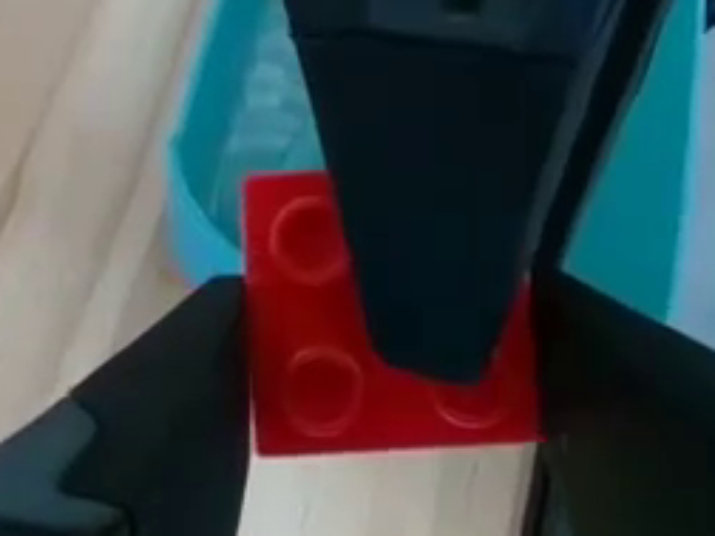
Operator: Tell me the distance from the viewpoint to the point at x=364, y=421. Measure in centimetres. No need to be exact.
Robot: Approximately 10 centimetres.
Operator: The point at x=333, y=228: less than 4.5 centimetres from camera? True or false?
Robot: false
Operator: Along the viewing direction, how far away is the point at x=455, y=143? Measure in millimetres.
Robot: Close to 78 millimetres.
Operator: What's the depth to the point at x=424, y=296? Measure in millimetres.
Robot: I'd say 91 millimetres.
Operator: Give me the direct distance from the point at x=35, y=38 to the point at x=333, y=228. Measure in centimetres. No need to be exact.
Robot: Close to 23 centimetres.
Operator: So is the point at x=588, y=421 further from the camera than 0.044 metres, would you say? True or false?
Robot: true
